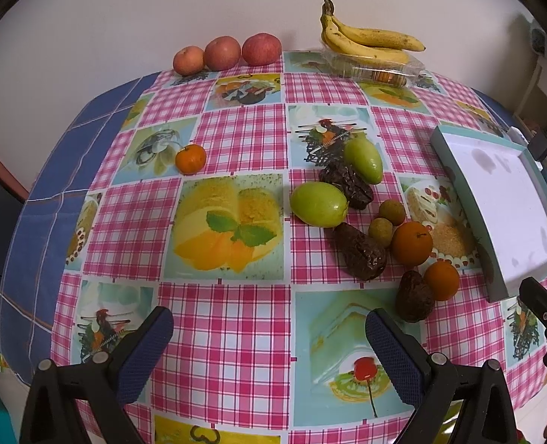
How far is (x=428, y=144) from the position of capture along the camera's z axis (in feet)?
0.846

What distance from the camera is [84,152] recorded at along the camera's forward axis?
1.052 ft

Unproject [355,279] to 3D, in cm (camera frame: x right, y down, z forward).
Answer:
(7.1, 4.8, 18.5)

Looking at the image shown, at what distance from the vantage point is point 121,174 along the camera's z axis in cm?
27.1

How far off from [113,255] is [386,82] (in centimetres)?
50.0

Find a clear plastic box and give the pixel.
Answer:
[380, 70]

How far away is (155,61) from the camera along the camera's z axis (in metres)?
0.424

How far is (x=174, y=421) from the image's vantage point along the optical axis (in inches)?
5.00

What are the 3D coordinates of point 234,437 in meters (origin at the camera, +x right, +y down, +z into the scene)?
(-0.030, 0.171, 0.122)

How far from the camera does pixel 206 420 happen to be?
0.129 meters

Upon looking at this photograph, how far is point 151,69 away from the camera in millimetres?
441

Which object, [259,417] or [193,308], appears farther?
[193,308]

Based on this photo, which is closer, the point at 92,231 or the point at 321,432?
the point at 321,432

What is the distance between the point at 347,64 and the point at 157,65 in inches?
17.77

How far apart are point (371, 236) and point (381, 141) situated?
148 millimetres

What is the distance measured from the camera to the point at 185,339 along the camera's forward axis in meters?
0.167

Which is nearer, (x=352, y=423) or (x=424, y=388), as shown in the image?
(x=424, y=388)

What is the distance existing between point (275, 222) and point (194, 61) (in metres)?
0.399
